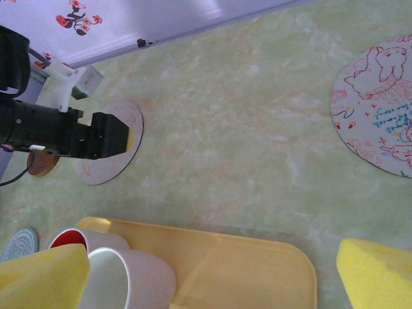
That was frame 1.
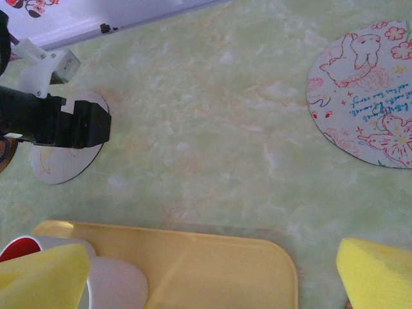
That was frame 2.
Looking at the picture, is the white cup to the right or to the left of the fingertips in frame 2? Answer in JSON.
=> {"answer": "left"}
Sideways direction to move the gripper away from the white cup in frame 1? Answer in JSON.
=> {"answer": "right"}
